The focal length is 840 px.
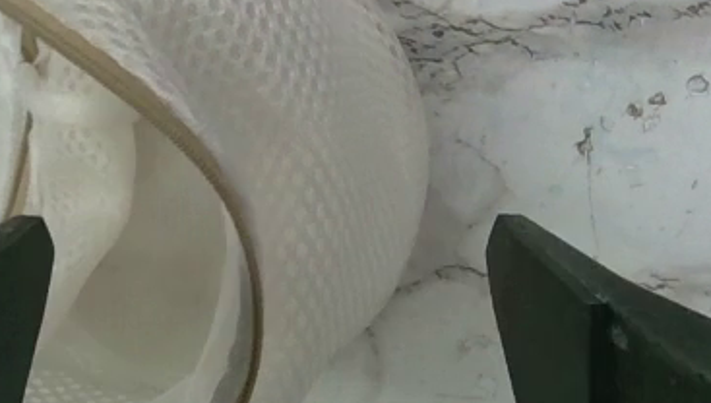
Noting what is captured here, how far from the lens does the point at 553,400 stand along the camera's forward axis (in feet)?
0.394

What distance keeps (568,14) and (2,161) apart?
0.204 meters

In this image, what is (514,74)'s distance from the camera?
264mm

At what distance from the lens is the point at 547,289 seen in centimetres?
12.1

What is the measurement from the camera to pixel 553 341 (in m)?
0.119

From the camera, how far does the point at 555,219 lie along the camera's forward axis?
0.874 feet

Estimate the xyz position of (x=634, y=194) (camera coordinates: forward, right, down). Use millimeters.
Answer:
(259, 84, -3)

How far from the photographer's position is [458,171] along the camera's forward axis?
10.72 inches

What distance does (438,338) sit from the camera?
0.281 metres

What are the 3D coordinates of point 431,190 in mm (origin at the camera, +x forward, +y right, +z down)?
(275, 24, -4)

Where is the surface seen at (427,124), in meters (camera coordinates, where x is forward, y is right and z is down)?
(0.273, 0.023, -0.025)

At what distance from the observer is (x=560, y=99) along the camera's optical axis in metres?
0.261

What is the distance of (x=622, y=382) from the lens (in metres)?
0.094
